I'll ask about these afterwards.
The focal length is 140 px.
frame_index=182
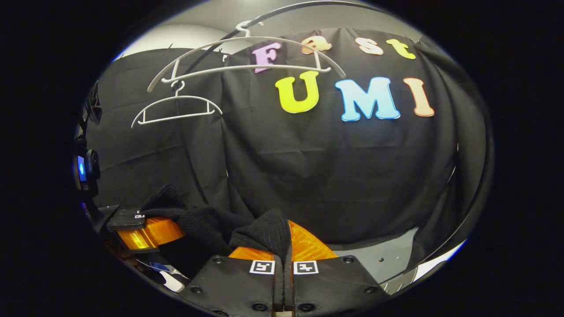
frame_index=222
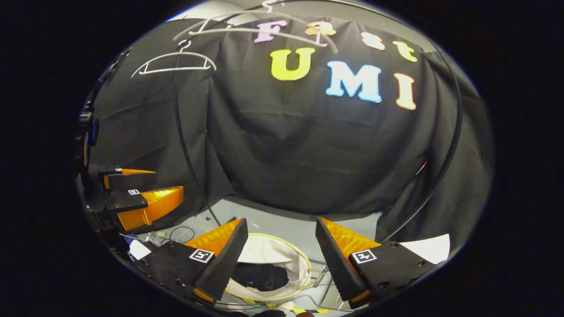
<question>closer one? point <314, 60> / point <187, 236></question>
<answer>Point <314, 60>.</answer>
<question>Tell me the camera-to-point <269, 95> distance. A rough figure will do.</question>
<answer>82 centimetres.</answer>
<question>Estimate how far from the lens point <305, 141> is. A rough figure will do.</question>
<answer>86 centimetres.</answer>
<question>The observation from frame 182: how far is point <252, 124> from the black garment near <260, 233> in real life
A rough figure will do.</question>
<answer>95 centimetres.</answer>
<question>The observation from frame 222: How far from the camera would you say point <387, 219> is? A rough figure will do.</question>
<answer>83 centimetres.</answer>
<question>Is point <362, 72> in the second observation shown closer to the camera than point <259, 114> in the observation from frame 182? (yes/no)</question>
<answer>Yes.</answer>
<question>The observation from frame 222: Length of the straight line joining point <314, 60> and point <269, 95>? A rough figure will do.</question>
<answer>40 centimetres.</answer>
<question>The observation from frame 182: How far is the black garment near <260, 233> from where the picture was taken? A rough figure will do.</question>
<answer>10 centimetres.</answer>
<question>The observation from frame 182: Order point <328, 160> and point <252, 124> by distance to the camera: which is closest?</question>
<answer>Point <328, 160>.</answer>
